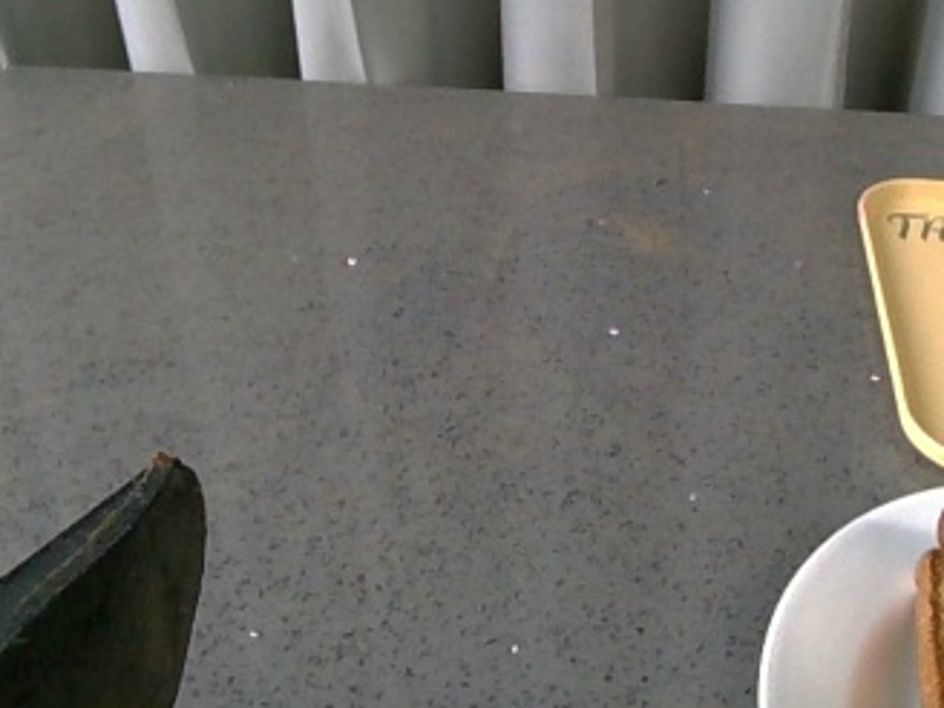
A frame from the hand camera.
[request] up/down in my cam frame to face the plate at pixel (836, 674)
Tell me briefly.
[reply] Move down in the image.
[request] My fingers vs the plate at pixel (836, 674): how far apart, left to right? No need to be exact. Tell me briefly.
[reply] That's 8 cm right.
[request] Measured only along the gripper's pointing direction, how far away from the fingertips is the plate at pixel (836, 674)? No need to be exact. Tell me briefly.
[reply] 15 cm.
